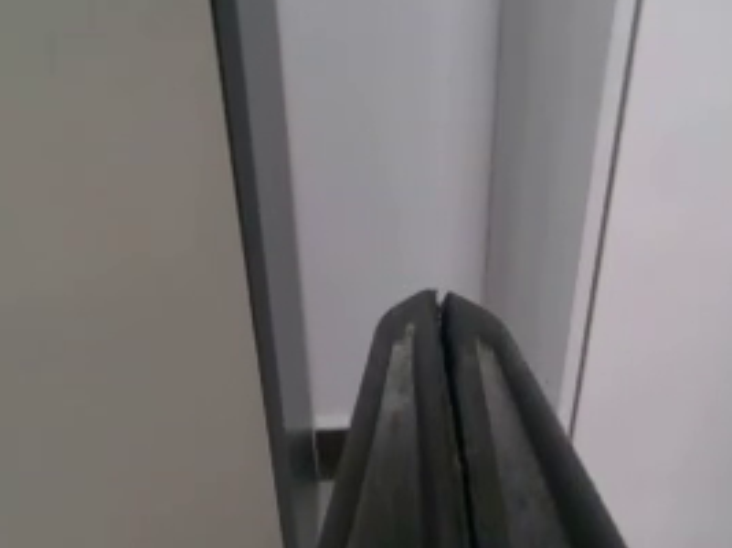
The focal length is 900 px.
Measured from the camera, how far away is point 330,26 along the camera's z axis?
618 millimetres

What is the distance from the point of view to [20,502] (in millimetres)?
518

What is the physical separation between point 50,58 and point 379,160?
0.327 m

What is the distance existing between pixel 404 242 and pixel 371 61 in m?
0.148

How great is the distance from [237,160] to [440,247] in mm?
333

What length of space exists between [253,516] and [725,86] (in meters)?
0.349

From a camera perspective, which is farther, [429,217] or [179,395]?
[429,217]

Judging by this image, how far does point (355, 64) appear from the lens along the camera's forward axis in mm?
633

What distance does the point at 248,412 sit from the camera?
0.488m

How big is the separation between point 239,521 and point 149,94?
0.271m

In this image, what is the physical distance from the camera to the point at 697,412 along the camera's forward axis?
19.75 inches

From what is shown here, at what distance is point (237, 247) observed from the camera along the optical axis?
430 mm

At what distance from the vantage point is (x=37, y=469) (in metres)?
0.503

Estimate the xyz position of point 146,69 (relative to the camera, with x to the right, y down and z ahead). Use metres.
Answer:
(-0.091, -0.084, 0.381)

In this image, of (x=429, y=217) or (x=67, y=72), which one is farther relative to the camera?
(x=429, y=217)

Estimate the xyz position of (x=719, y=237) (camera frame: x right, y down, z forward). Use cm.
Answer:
(17.1, -1.7, 43.7)

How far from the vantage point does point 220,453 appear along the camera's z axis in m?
0.504

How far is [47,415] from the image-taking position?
481 millimetres

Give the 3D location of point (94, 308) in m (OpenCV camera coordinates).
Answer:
(-0.134, 0.018, 0.444)

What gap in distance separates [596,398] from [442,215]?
0.247m
